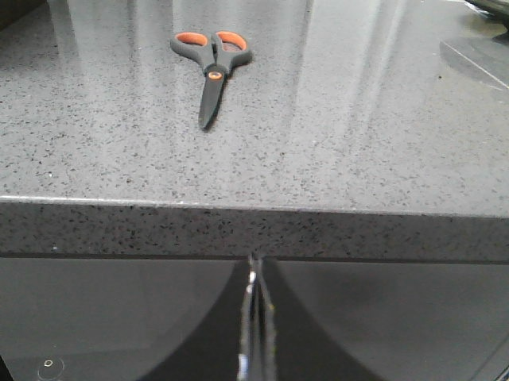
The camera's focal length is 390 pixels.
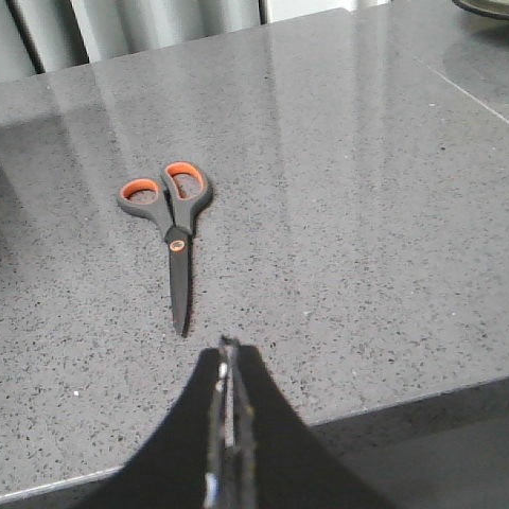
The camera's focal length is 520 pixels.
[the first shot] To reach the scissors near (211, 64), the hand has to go left.
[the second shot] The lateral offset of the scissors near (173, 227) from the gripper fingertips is 3.9 cm to the left.
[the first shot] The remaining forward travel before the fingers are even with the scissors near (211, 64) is 26.3 cm.
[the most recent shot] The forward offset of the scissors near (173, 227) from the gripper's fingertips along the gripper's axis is 27.5 cm.
